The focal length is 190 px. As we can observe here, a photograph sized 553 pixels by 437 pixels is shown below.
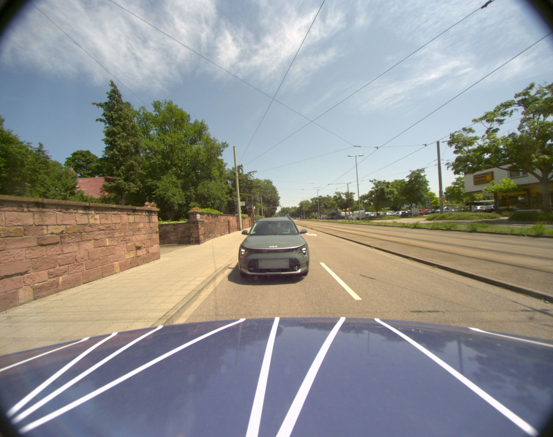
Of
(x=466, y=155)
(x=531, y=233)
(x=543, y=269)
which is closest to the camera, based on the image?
(x=543, y=269)

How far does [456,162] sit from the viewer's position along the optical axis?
60.6 feet

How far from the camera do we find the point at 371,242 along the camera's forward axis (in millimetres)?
10826

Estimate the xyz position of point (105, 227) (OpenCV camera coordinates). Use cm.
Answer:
(-467, 17, 526)

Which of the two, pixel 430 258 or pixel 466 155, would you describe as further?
pixel 466 155

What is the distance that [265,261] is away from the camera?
4338 millimetres

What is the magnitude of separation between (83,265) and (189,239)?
7821 mm

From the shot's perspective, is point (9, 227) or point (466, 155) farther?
point (466, 155)

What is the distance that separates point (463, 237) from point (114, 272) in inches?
617

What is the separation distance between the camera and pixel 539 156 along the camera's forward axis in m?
15.8

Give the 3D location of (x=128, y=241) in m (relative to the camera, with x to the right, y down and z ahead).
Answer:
(-4.66, 0.65, 6.07)

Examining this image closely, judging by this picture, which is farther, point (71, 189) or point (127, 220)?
point (71, 189)

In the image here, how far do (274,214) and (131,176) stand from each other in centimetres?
6596

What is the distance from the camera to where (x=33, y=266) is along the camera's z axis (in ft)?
12.1

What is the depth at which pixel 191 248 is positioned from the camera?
11.4 meters

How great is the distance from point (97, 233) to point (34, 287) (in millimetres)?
1647

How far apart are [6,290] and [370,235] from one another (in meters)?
15.9

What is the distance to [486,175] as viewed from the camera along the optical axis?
86.3ft

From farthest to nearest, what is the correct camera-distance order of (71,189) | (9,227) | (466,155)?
(466,155) → (71,189) → (9,227)

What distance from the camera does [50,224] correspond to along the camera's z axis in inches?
157

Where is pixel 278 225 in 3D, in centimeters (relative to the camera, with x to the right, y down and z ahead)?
(2, 17, 617)

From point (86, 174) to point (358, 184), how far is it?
222 ft

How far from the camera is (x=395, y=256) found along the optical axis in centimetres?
730
